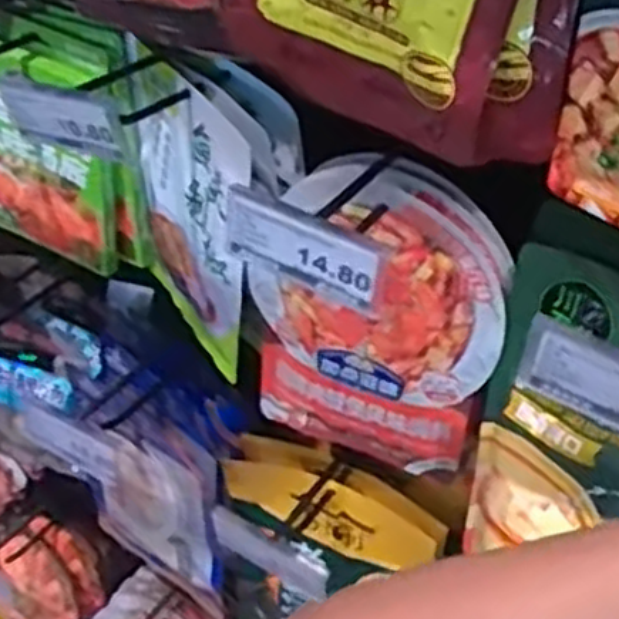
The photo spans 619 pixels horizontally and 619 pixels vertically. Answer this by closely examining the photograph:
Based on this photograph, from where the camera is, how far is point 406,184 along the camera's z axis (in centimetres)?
59.8

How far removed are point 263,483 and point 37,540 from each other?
1.383 ft

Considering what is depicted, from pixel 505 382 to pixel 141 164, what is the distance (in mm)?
337

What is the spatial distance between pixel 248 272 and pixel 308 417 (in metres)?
0.14

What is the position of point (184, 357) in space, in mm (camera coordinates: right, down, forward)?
(-116, 44, 900)

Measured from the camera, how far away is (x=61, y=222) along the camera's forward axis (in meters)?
0.83

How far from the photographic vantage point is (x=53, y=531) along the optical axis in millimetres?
1174

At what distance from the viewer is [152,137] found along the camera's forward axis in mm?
739

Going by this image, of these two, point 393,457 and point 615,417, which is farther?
point 393,457

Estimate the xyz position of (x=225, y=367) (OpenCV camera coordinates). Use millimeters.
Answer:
(-67, 46, 778)

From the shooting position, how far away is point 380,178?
592mm

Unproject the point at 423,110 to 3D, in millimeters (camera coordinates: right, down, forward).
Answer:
(64, -112, 531)

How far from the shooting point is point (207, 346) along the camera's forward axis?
30.98 inches

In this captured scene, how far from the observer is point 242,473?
866 mm

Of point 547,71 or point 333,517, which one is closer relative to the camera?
point 547,71

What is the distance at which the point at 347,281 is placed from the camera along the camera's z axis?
0.51 meters

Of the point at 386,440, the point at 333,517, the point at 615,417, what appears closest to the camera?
the point at 615,417

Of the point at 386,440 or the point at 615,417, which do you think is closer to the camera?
the point at 615,417

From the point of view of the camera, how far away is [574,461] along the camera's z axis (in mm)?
602

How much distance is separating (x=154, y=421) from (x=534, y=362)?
1.605 feet

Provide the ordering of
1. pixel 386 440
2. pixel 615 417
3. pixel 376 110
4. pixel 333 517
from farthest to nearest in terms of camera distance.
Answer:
pixel 333 517 → pixel 386 440 → pixel 376 110 → pixel 615 417

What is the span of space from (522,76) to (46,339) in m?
0.61

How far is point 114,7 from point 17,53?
0.13 metres
